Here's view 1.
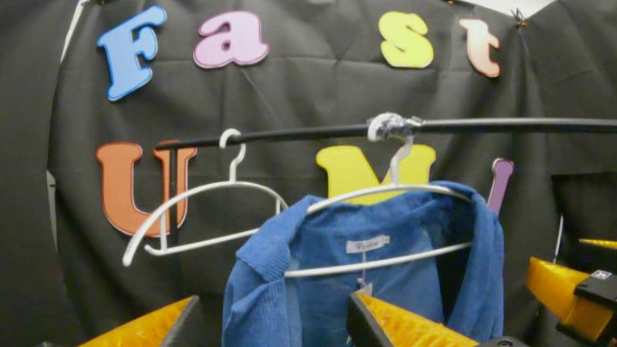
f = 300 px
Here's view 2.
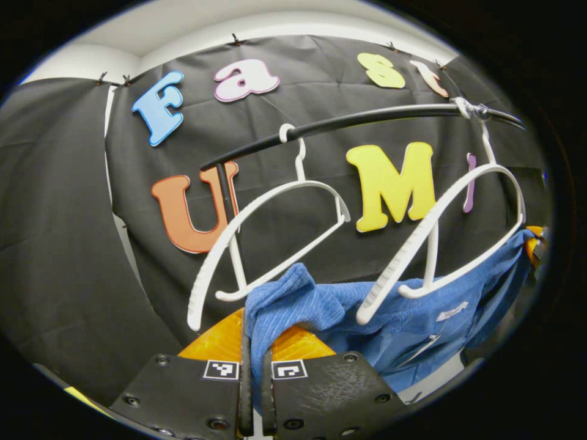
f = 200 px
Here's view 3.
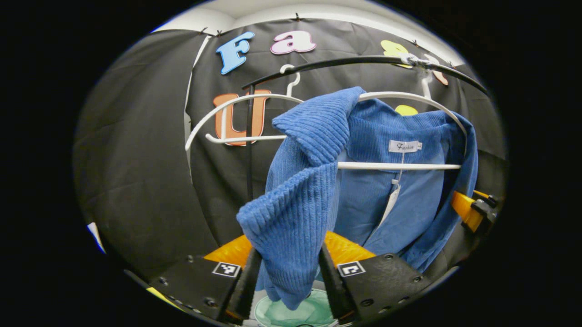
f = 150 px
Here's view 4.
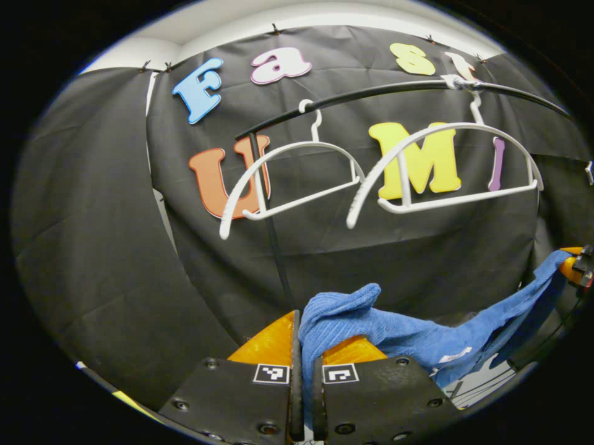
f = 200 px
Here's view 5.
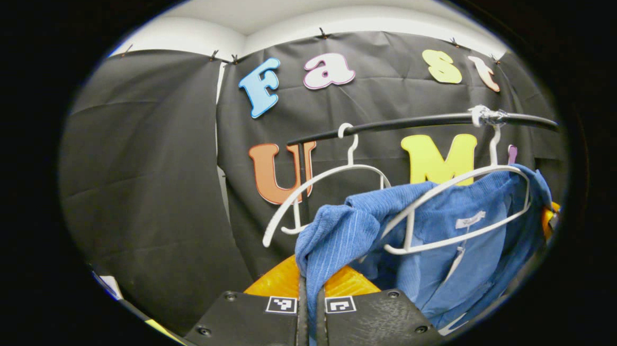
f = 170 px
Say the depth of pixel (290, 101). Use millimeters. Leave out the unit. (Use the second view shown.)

500

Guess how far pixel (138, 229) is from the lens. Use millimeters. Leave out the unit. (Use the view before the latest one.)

514

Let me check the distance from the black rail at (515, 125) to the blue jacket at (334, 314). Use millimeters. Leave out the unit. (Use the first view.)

309

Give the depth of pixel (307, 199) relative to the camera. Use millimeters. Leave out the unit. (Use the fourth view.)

262

